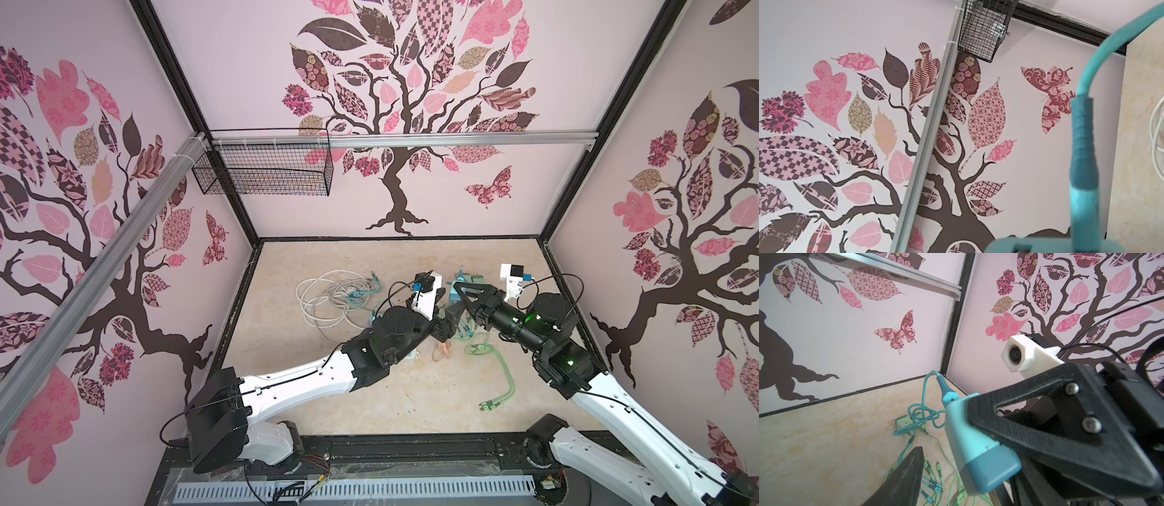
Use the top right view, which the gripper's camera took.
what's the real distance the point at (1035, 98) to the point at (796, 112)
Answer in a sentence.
distance from the point at (1035, 98) to the point at (796, 112) is roughly 52.7 cm
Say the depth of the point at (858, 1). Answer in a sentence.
In this image, the depth of the point at (858, 1) is roughly 88.1 cm.
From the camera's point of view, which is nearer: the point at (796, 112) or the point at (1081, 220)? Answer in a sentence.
When the point at (796, 112) and the point at (1081, 220) are compared by distance to the camera, the closer is the point at (1081, 220).
